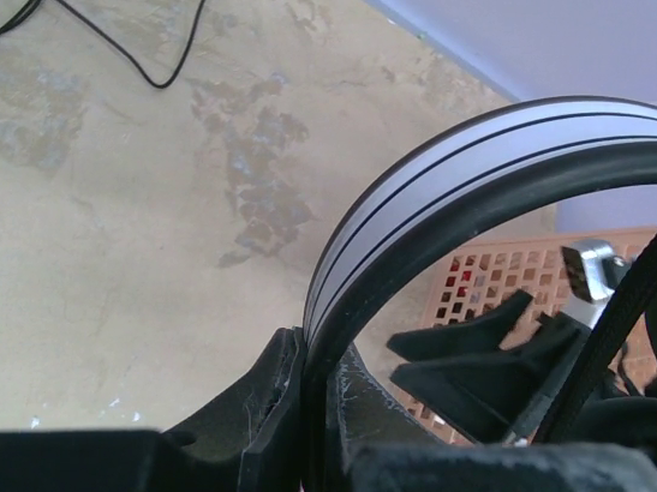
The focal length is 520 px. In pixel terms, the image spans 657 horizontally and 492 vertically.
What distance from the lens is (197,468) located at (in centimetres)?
4.2

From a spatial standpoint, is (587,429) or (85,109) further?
(85,109)

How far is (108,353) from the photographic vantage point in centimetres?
40.6

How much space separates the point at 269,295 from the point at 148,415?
149mm

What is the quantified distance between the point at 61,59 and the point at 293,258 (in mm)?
258

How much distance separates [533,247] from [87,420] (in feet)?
1.505

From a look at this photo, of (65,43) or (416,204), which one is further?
(65,43)

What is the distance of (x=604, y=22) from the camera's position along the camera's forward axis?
2.043ft

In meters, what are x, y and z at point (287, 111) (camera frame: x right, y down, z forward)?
(-0.041, -0.136, 0.525)

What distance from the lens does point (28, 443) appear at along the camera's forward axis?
0.110 feet

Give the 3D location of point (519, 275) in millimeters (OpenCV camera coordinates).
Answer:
(208, 32, 554)

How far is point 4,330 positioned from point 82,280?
6.1cm

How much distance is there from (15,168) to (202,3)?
0.699 feet

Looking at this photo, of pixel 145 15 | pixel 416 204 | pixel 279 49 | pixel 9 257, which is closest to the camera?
pixel 416 204

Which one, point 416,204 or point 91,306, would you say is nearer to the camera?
point 416,204

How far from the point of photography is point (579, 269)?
1.175ft

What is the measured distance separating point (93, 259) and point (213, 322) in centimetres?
11.4

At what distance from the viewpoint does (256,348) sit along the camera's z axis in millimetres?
486

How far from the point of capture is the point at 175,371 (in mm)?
438

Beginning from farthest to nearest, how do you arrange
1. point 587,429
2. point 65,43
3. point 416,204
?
point 65,43 > point 587,429 > point 416,204

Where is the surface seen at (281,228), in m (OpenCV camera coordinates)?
(-0.046, -0.017, 0.512)

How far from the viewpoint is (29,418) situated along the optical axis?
1.214ft

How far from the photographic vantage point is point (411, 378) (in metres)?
0.337
